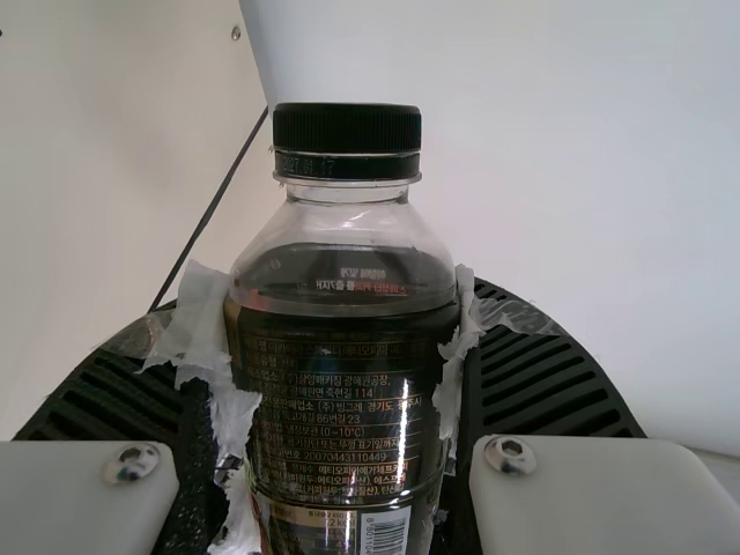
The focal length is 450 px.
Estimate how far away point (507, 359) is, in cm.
9.2
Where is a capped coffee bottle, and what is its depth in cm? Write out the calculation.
Location: (334, 380)
Endpoints: (226, 328), (454, 328)
Apparent size = 454 - 226 = 228 px
True size ≈ 5.1 cm
Depth = focal length · true size / apparent size = 450 · 5.1 / 228 = 10.1 cm
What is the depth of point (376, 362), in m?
0.094
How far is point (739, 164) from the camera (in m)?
0.439
